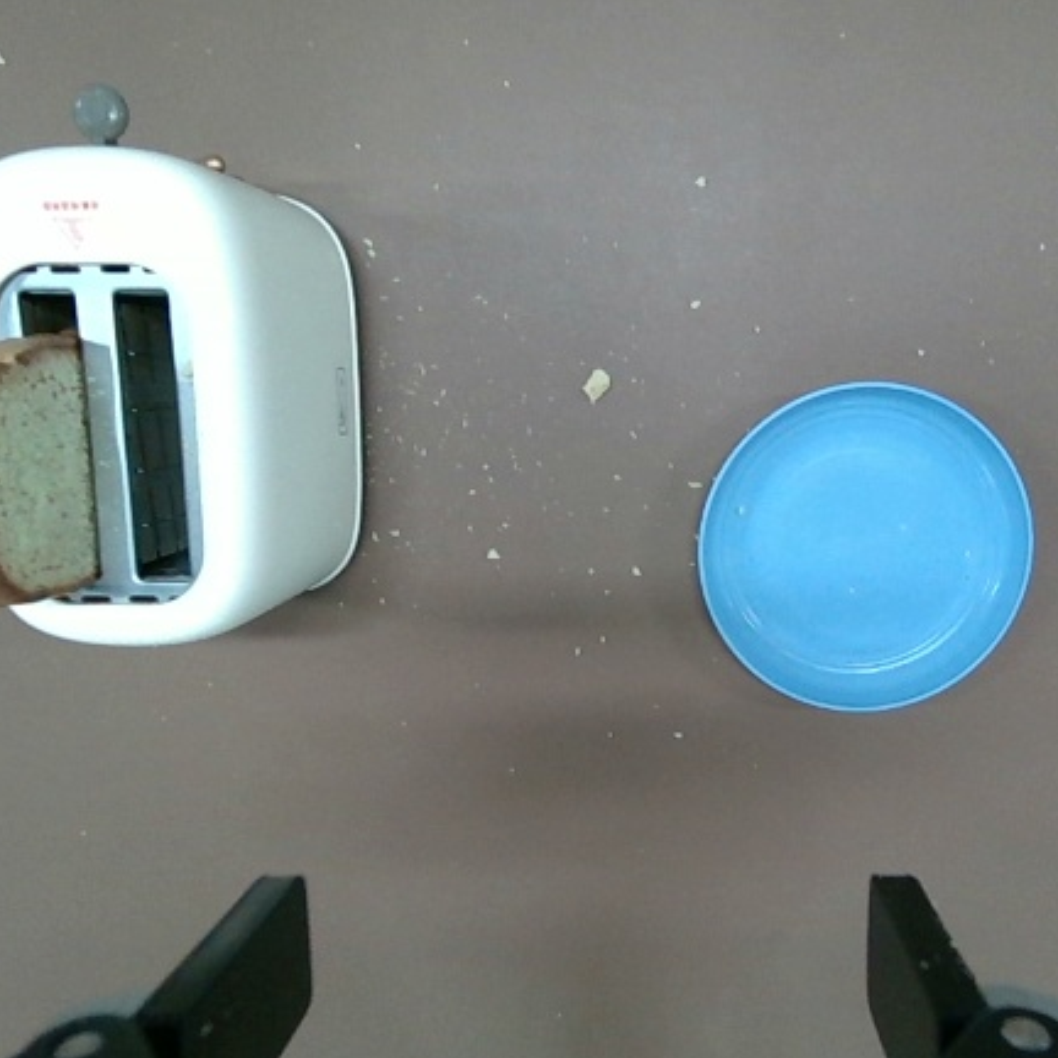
Give the depth of the slice at (3, 466) relative to the camera.
A: 76.3 cm
B: 8.3 cm
C: 36.4 cm
D: 17.3 cm
Answer: C
Planning a pinch grasp: is the blue plate narrower than the 16 cm finger gap?
A: No
B: Yes
Answer: A
